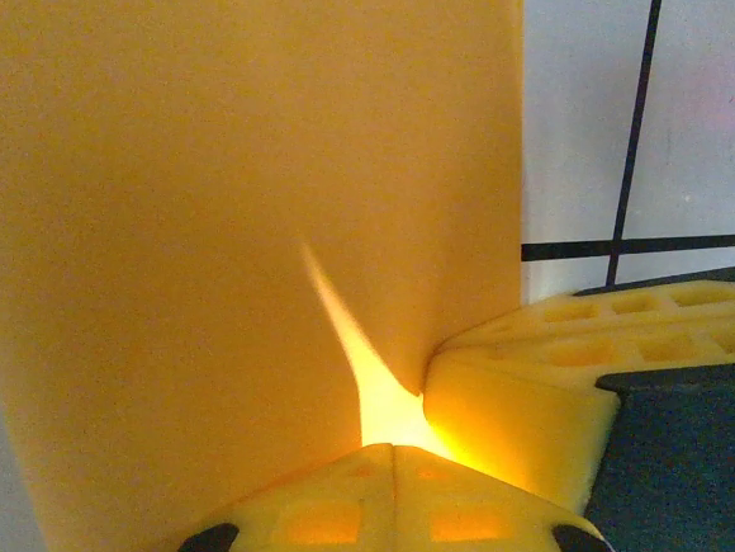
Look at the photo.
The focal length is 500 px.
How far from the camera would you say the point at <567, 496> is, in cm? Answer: 7.4 cm
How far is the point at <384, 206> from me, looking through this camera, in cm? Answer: 8.8 cm
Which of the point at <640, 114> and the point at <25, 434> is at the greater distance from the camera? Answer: The point at <640, 114>
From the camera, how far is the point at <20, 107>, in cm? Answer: 6.0 cm
